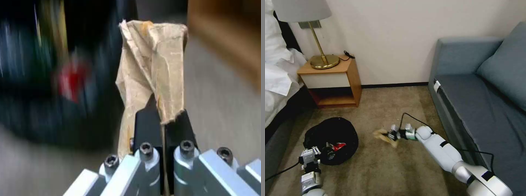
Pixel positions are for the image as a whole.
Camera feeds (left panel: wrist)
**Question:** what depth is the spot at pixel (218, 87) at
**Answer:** 59.5 centimeters

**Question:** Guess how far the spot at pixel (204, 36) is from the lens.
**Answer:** 74.6 centimeters

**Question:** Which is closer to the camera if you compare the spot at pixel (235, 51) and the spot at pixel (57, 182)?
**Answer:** the spot at pixel (57, 182)

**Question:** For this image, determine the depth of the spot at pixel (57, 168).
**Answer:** 46.1 centimeters

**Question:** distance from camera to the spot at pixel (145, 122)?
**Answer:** 10.7 centimeters

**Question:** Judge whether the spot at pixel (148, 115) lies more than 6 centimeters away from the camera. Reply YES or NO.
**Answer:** YES

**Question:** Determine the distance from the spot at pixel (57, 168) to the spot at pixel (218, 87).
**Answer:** 51.4 centimeters

